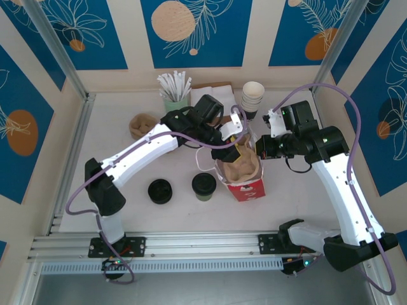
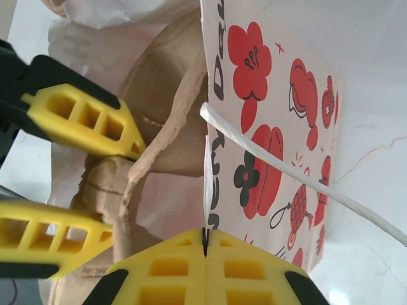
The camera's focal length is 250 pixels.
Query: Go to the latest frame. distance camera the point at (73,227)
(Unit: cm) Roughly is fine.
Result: 11 cm
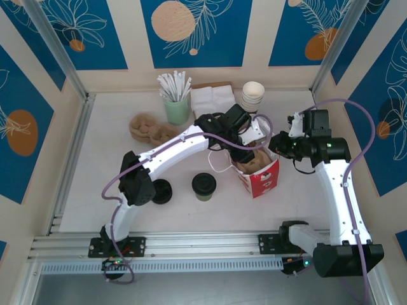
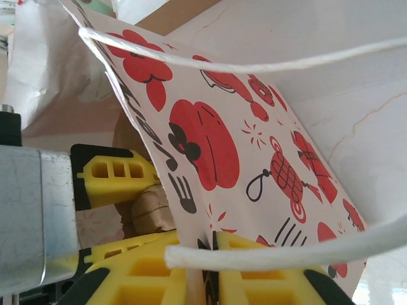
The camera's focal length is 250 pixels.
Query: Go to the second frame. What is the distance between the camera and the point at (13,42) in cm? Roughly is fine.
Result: 61 cm
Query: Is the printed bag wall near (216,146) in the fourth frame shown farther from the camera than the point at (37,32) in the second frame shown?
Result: Nope
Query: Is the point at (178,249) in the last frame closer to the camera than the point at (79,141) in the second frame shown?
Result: Yep
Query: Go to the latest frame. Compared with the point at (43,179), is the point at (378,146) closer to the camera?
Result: Nope
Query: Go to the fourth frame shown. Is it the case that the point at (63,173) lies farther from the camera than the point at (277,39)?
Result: Nope
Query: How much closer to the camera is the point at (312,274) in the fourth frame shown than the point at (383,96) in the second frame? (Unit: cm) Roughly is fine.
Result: 25 cm
